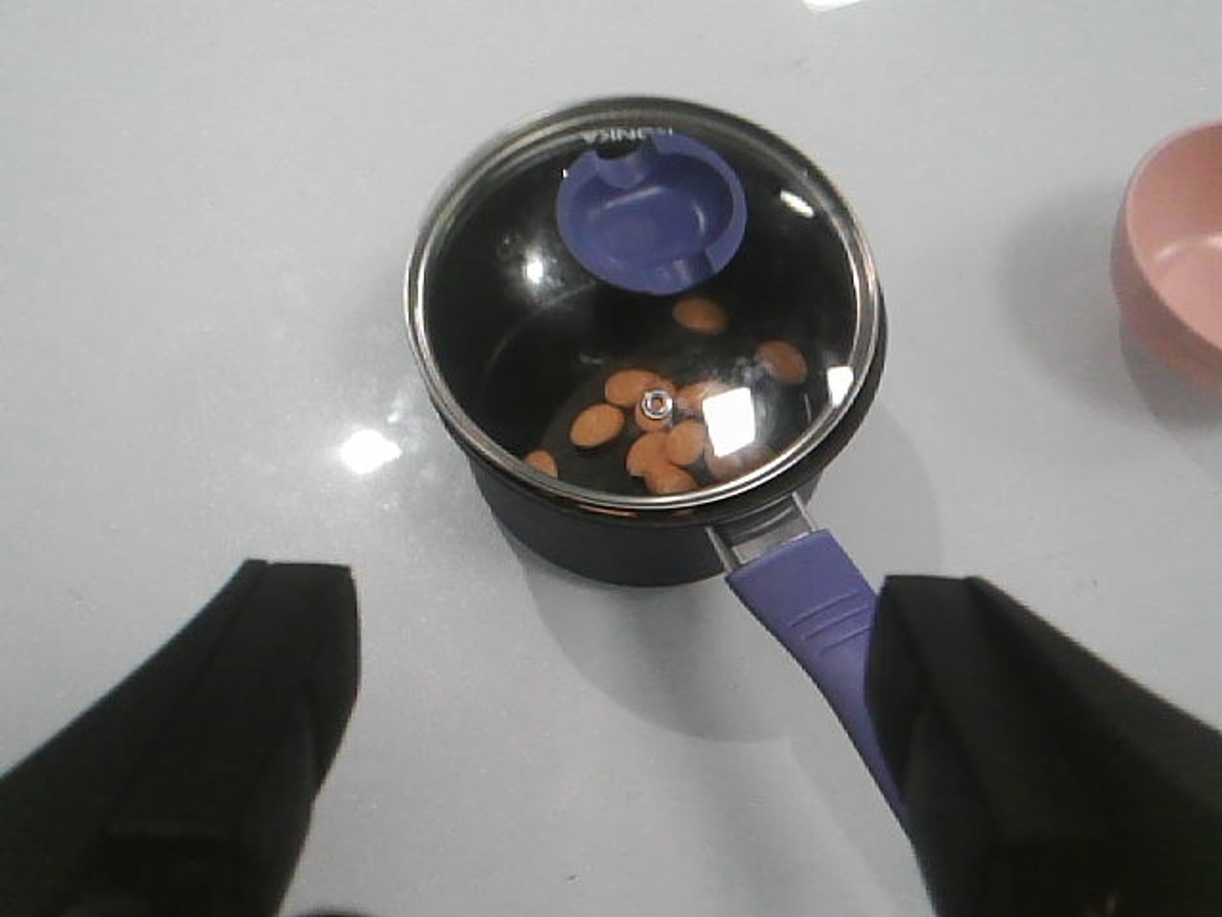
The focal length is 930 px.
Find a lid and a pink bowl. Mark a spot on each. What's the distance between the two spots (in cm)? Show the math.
Lid: pixel (596, 383), depth ~ 40.4 cm
Pink bowl: pixel (1169, 228), depth ~ 44.6 cm
Offset in the image plane ~ 28.0 cm
Depth offset = 44.6 - 40.4 = 4.2 cm
Total distance = sqrt(offset in the image plane**2 + depth offset**2) = sqrt(28.0**2 + 4.2**2) = 28.3 cm
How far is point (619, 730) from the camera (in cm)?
36.1
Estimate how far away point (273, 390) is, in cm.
42.8
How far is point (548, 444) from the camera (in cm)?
39.1
